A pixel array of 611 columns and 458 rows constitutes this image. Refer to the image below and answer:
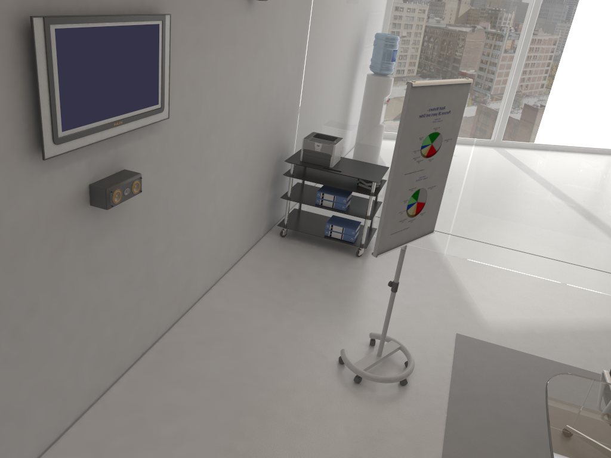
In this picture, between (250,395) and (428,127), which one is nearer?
(428,127)

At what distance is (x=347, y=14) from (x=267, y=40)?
1186 millimetres

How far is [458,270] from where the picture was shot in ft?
18.1

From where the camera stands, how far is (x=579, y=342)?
15.0 ft

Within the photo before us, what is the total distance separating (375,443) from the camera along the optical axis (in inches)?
128

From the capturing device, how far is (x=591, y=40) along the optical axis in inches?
184

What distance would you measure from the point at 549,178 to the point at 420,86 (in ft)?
9.59

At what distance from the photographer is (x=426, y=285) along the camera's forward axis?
5.13 metres

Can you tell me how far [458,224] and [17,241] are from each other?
4.41 meters

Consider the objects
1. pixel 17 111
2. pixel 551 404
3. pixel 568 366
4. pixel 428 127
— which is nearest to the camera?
pixel 17 111

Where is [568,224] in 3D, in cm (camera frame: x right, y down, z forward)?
(263, -4, 530)

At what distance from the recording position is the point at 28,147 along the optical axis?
228 cm

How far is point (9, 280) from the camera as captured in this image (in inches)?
92.9

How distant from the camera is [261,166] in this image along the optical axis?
16.7 feet

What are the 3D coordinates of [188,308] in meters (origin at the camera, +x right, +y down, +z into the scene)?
(-0.94, 0.64, 4.28)

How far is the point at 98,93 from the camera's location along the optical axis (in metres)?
2.54

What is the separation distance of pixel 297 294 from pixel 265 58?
6.78ft

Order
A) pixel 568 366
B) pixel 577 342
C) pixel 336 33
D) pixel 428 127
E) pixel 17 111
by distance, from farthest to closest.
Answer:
pixel 336 33 → pixel 577 342 → pixel 568 366 → pixel 428 127 → pixel 17 111

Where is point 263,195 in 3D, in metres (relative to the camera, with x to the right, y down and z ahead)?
(-0.43, -0.34, 5.35)

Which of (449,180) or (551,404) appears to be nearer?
(551,404)

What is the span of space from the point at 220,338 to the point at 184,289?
48 cm

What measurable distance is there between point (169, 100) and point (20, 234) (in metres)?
1.21

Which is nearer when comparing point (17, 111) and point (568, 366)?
point (17, 111)
